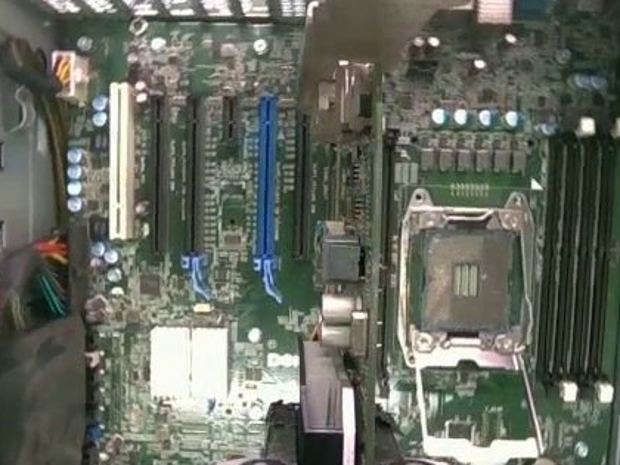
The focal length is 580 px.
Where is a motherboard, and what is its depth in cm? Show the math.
Position in the image: (232, 219)
Edges: (92, 237), (619, 244)
Apparent size = sqrt((619 - 92)**2 + (244 - 237)**2) = 527 px
Real size ~ 30.3 cm
Depth = focal length * real size / apparent size = 580 * 30.3 / 527 = 33.3 cm
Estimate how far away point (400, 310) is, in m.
0.336
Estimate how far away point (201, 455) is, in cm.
34.4
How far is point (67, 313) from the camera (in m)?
0.315
